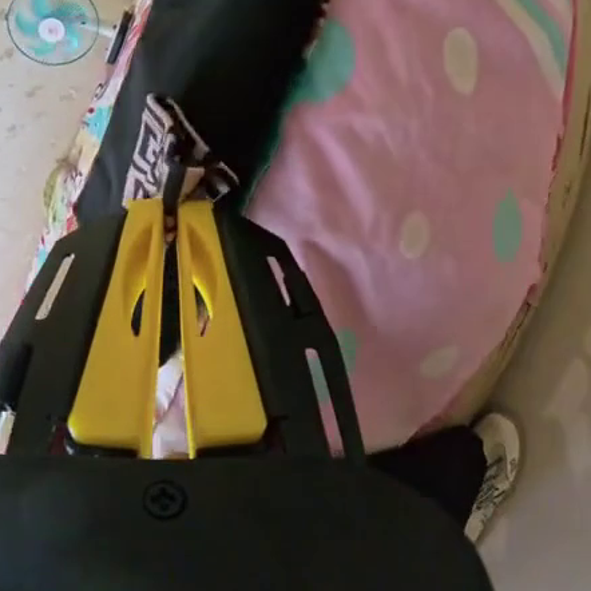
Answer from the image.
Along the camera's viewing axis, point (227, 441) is 67 mm out.
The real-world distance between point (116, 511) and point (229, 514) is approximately 16 mm.
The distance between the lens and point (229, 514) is 50 mm.
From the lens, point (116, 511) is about 45 mm away.
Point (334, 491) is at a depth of 57 mm.
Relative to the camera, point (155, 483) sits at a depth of 50 mm.
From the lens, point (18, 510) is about 40 mm away.
